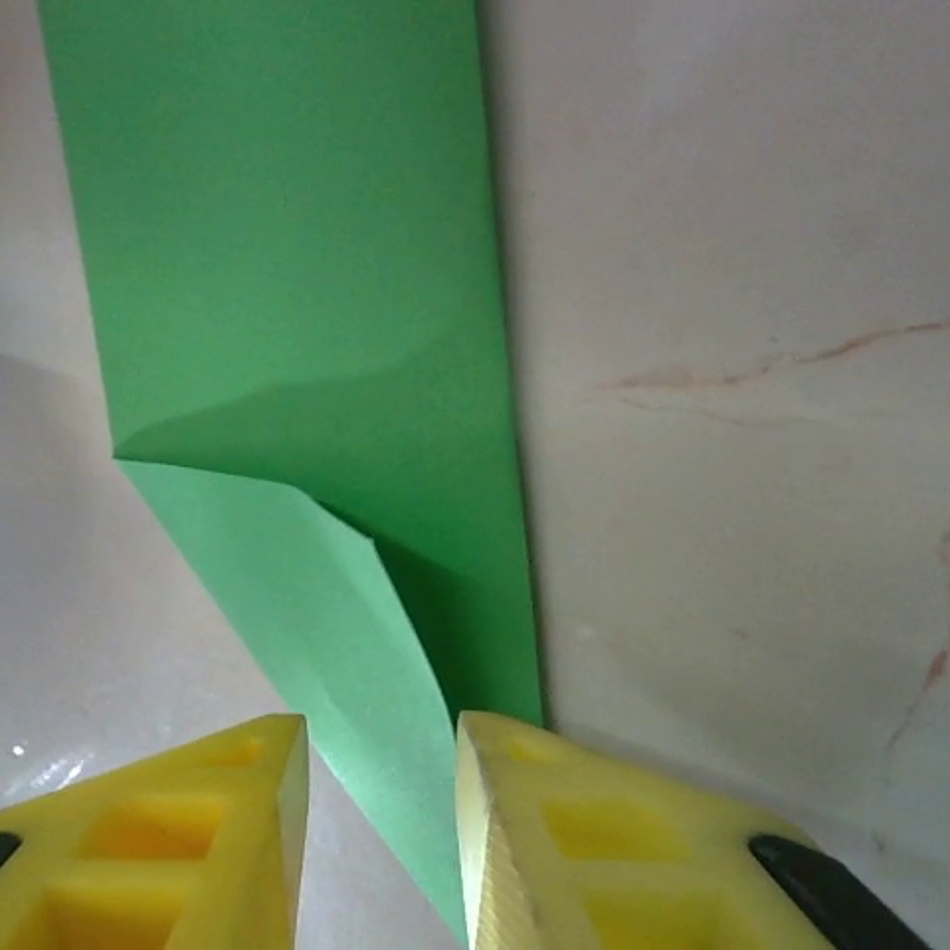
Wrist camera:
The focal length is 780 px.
Left of the end effector or right of it, where's the paper seen at x=282, y=167? -> For the paper seen at x=282, y=167, it's left.
Determine the axial distance between the fingertips and the paper seen at x=282, y=167. Roughly is fine. -> Approximately 2 in.
